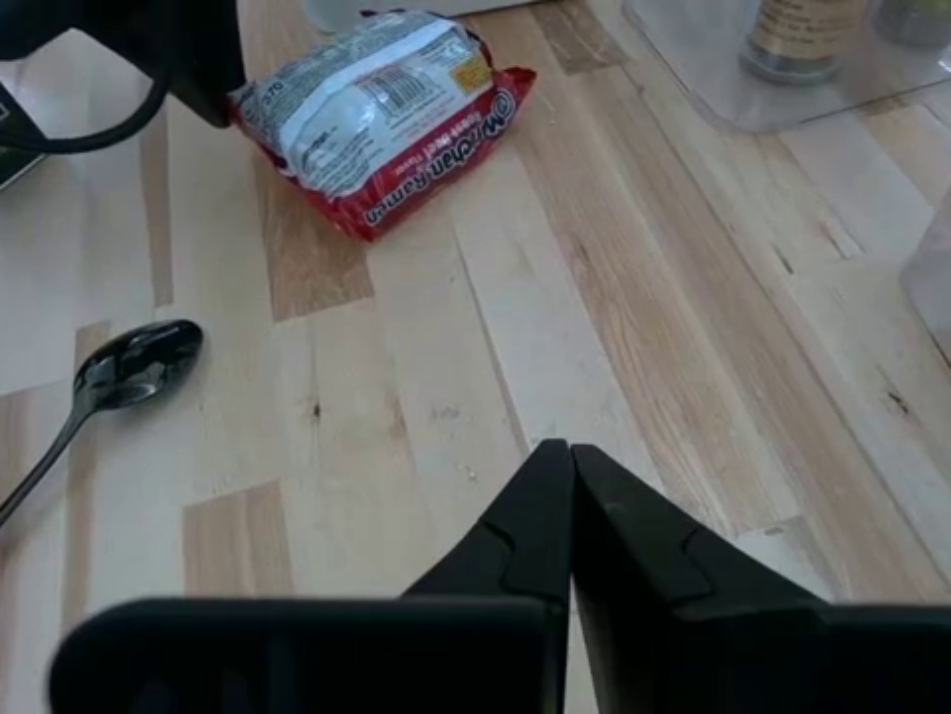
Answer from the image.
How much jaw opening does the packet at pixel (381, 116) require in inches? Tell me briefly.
Best guess: 4.5 inches.
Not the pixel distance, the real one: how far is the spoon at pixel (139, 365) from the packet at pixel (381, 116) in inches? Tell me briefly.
Approximately 5.9 inches.
